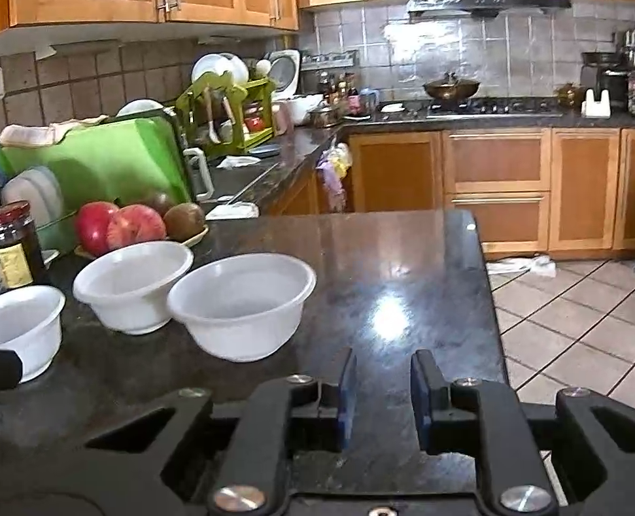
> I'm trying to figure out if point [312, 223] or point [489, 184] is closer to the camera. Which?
point [312, 223]
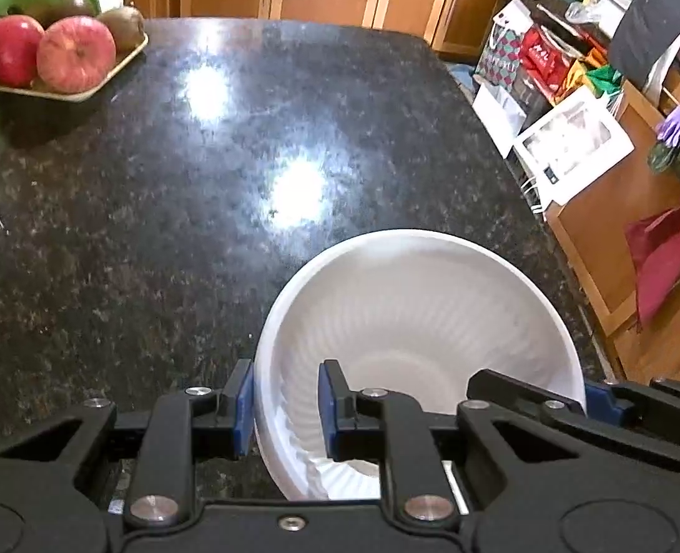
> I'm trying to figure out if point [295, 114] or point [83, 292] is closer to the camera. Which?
point [83, 292]
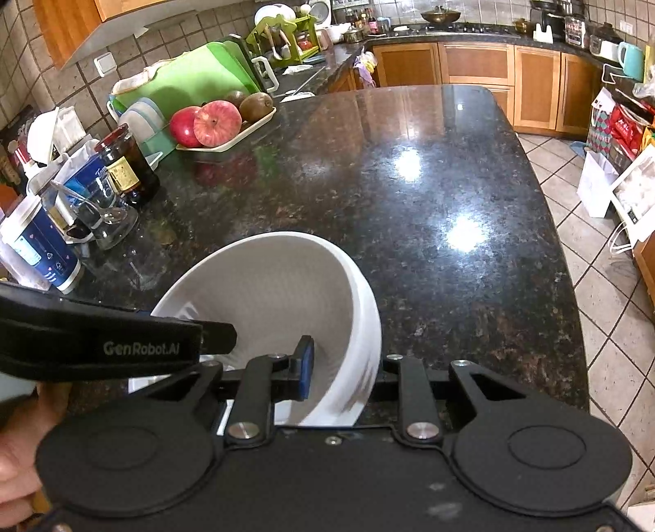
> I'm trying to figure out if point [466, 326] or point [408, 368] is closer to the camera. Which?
point [408, 368]
